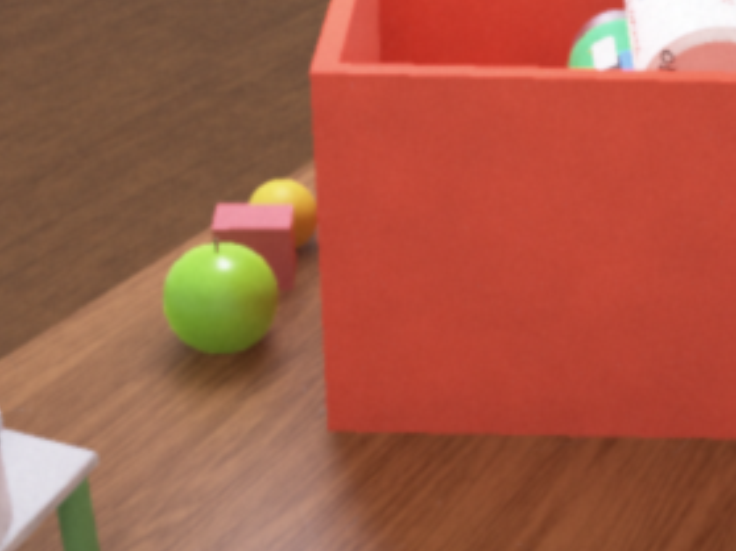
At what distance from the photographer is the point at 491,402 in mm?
751

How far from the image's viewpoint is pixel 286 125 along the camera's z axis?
9.658 feet

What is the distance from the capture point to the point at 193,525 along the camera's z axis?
0.702 metres

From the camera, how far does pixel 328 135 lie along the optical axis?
0.676 metres

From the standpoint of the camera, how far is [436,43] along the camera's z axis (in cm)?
94.8

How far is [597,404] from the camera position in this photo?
0.747m

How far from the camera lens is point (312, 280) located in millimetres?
920
